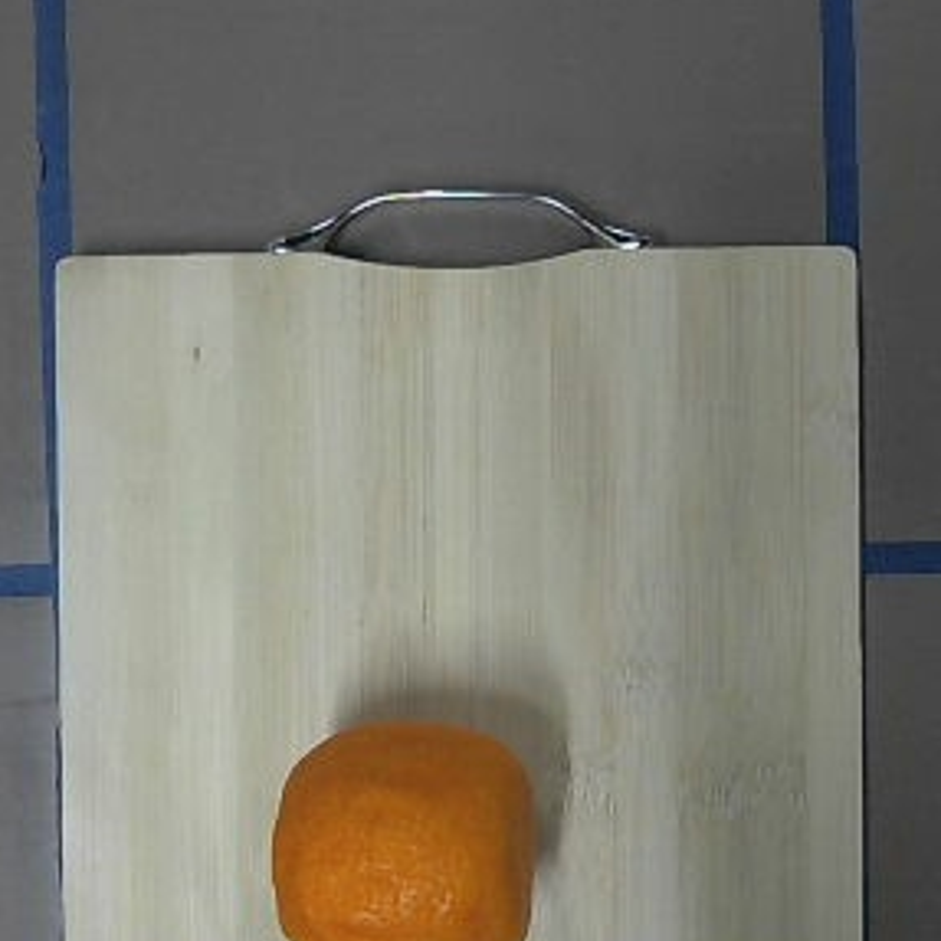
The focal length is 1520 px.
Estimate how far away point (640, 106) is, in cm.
46.3
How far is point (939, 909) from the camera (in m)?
0.463
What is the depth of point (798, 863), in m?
0.457
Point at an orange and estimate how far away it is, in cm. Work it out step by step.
Position in the image: (404, 814)
Edge pixels: (273, 859), (532, 859)
Size in pixels = 532 - 273 = 259 px
Physical size ≈ 6.9 cm
Depth = focal length · physical size / size in pixels = 1520 · 6.9 / 259 = 40.5 cm
